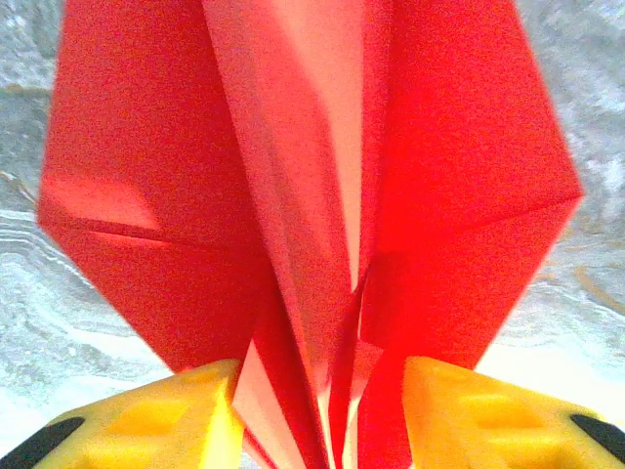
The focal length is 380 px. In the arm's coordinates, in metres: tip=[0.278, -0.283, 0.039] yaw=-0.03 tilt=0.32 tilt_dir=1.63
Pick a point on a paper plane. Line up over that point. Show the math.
Paper plane: pixel (293, 196)
Going straight down, the gripper lands at: (323, 373)
Error right in the image ~ -0.006 m
Error up in the image ~ 0.044 m
Image right, in the arm's axes = (cos(yaw), sin(yaw)) = (cos(-0.03), sin(-0.03)) = (1.000, -0.030)
Image up, in the arm's axes = (-sin(yaw), cos(yaw)) = (0.030, 1.000)
Move = error right * image right + error up * image up = -0.006 * (1.000, -0.030) + 0.044 * (0.030, 1.000) = (-0.005, 0.044) m
Goal = tip + move = (0.278, -0.283) + (-0.005, 0.044) = (0.273, -0.239) m
Length of the move = sqrt((-0.005)**2 + 0.044**2) = 0.044 m
Lined up to begin with (within 0.02 m)? 0.044 >= 0.02, so no
